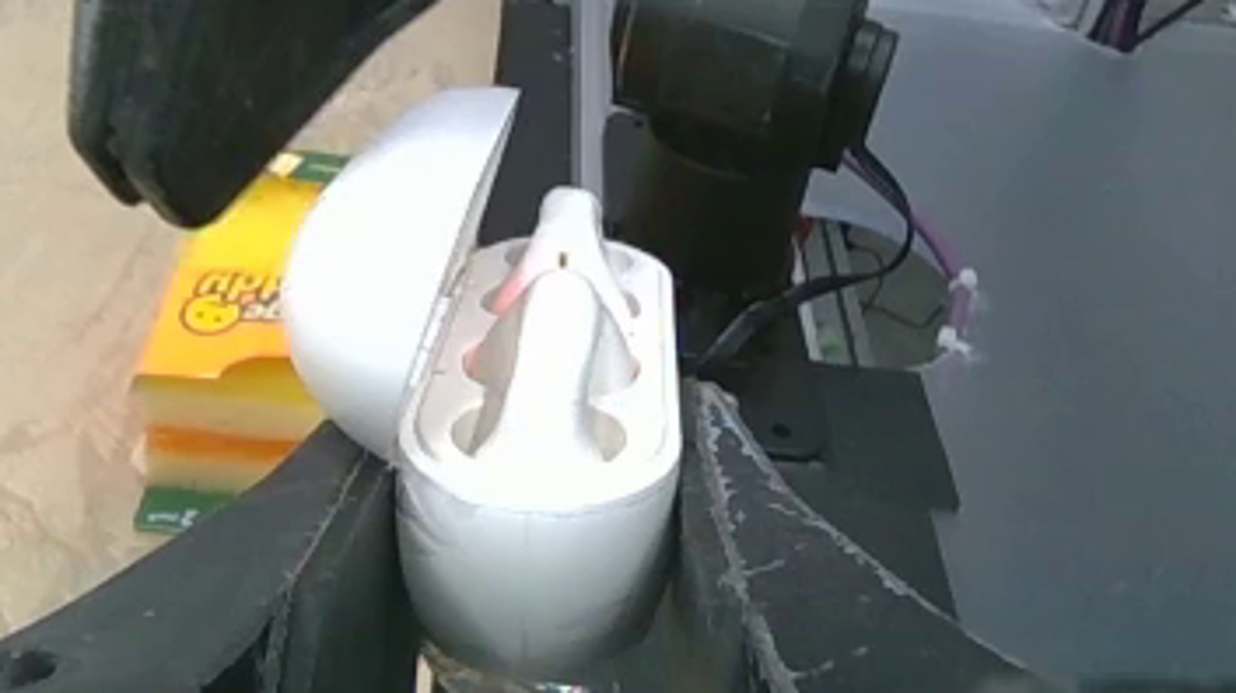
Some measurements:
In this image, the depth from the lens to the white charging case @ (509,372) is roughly 120 millimeters.
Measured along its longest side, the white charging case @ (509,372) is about 49 millimeters.
